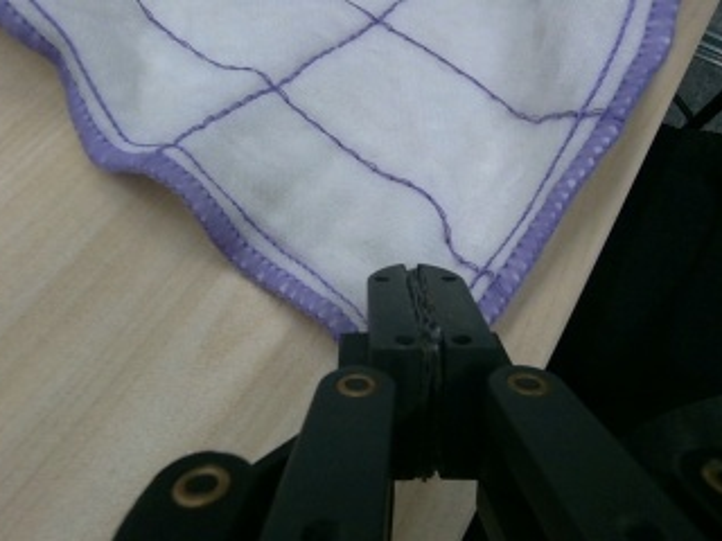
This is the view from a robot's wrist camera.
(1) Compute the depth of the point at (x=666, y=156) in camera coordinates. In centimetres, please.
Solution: 25.5 cm
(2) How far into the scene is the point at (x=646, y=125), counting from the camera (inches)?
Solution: 5.5 in
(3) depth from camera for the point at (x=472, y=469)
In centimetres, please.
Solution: 7.5 cm
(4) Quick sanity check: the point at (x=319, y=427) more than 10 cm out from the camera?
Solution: no
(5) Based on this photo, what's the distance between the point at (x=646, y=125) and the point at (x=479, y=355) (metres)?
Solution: 0.109 m
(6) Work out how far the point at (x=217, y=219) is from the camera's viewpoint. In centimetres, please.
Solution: 12.1 cm
